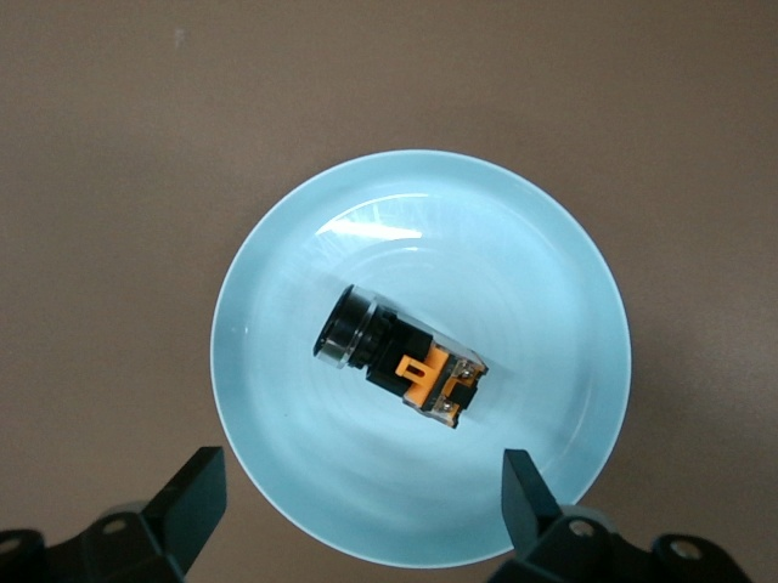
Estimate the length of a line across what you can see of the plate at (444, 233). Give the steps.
Physical span ≈ 18.4 cm
Edges: (251, 477), (587, 237)
Span in the image = √((587 - 251)² + (477 - 237)²) = 413 px
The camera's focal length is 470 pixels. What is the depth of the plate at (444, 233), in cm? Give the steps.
Distance = focal length · physical span / span in the image = 470 · 18.4 / 413 = 20.9 cm
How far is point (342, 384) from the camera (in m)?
0.228
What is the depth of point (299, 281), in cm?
22.7
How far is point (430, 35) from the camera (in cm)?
22.0
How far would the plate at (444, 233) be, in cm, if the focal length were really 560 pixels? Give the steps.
Distance = focal length · physical span / span in the image = 560 · 18.4 / 413 = 24.9 cm
